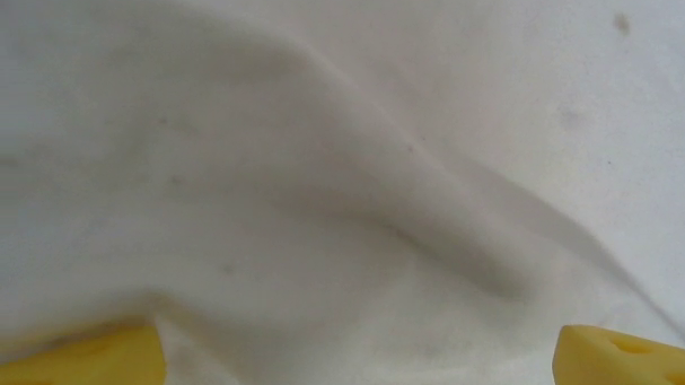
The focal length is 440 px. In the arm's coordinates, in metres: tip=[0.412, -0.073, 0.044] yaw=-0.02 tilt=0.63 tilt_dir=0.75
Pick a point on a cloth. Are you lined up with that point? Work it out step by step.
Cloth: pixel (365, 150)
Spot straight below the gripper: (314, 317)
Offset right in the image ≈ 0.014 m
Offset up in the image ≈ 0.043 m
Image right, in the arm's axes = (cos(yaw), sin(yaw)) = (cos(-0.02), sin(-0.02)) = (1.000, -0.020)
Image up, in the arm's axes = (-sin(yaw), cos(yaw)) = (0.020, 1.000)
Move = offset right · image right + offset up · image up = 0.014 · (1.000, -0.020) + 0.043 · (0.020, 1.000) = (0.015, 0.043) m
Goal = tip + move = (0.412, -0.073) + (0.015, 0.043) = (0.427, -0.030) m
Length of the move = √(0.015² + 0.043²) = 0.046 m
Lined up (within 0.02 m)? 0.046 ≥ 0.02, so no
